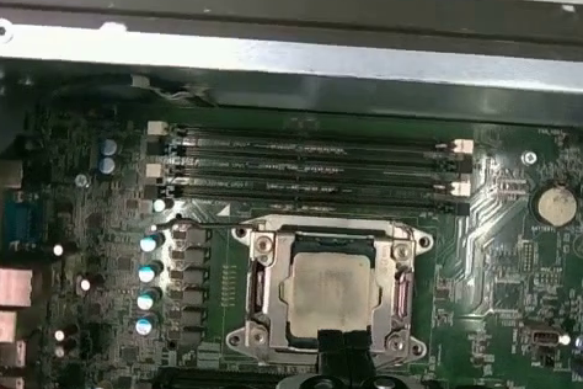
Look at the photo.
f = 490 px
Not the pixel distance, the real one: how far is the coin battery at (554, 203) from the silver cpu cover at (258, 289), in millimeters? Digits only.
155
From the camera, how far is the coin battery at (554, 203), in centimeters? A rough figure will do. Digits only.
25
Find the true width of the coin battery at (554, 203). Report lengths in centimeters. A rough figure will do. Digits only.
2
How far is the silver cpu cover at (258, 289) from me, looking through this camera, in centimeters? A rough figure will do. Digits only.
24
